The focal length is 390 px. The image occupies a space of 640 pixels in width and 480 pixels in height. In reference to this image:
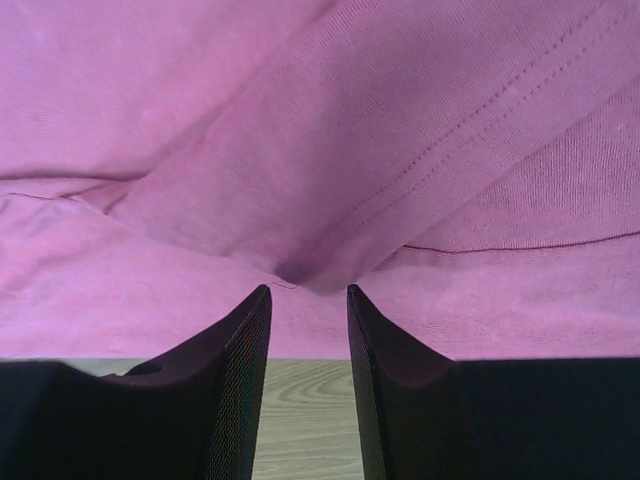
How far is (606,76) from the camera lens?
0.10m

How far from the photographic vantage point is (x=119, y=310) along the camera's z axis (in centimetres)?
20.5

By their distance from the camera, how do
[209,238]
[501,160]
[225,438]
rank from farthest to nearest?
[209,238], [501,160], [225,438]

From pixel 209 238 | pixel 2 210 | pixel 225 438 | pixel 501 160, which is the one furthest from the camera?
pixel 2 210

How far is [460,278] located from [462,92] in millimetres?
71

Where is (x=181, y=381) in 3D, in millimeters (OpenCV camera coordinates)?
(-23, 23, 64)

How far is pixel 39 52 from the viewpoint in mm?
132

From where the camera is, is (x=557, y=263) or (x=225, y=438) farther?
(x=557, y=263)

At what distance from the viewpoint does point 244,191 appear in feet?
0.46

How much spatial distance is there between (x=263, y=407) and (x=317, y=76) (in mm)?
200

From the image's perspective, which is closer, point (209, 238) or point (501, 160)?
point (501, 160)

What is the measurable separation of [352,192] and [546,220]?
6.7cm

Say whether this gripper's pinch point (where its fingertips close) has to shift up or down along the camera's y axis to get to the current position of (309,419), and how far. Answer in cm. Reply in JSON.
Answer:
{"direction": "down", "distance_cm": 8.9}

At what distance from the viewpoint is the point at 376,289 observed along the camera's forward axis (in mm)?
166

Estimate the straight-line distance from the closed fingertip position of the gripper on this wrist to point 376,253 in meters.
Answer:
0.03

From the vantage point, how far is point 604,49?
0.10 metres

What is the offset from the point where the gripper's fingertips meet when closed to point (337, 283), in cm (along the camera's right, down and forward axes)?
(1.2, -0.3, 1.4)

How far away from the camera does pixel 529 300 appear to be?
15.2cm

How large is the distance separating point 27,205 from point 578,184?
0.22 meters

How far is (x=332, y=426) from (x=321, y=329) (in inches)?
3.62

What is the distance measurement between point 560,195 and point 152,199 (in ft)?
0.46

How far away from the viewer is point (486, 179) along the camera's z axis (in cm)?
12.8

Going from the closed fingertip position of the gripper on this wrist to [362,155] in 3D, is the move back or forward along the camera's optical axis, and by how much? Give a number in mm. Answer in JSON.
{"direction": "back", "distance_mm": 19}

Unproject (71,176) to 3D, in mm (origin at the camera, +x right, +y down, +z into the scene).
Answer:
(-104, -27, 161)

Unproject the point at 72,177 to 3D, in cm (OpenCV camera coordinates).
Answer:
(-10.4, -2.7, 16.1)

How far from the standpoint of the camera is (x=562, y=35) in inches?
4.04
